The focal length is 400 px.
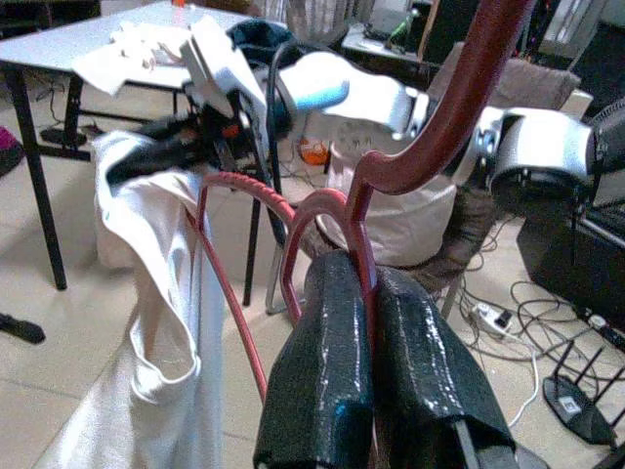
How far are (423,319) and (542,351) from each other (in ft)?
5.067

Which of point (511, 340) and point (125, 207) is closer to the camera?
point (125, 207)

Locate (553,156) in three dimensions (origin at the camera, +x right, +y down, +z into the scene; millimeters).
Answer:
(171, -60, 291)

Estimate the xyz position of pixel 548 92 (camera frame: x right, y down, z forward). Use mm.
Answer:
(521, -335, 901)

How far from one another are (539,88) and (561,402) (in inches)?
35.73

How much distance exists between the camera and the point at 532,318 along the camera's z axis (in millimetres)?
1499

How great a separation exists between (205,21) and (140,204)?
13.9 cm

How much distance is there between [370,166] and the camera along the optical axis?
7.5 centimetres

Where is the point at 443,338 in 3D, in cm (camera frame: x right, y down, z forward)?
(2.1, 1.7, 6.8)

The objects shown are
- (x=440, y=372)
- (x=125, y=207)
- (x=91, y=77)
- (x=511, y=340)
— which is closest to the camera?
(x=440, y=372)

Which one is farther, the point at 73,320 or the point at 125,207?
the point at 73,320

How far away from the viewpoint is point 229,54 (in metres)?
0.264

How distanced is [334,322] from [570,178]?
0.950 feet

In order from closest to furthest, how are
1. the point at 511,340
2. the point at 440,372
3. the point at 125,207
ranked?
1. the point at 440,372
2. the point at 125,207
3. the point at 511,340

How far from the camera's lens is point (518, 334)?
1.411m

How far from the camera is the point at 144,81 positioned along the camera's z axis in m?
0.854

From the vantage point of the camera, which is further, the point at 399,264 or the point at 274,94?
the point at 399,264

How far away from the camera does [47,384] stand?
0.903 meters

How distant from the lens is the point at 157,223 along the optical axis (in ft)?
0.977

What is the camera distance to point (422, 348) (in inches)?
2.55

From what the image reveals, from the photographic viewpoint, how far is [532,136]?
0.994ft

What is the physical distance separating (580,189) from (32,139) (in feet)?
3.396

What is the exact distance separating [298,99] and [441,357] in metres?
0.266
